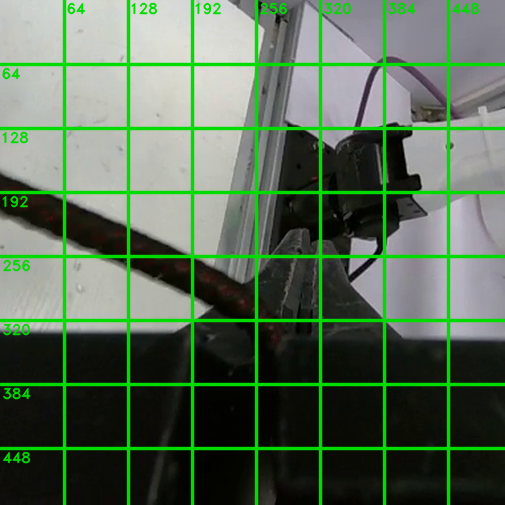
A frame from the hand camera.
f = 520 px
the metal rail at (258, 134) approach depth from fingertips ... 302 millimetres
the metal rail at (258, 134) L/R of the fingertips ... Left
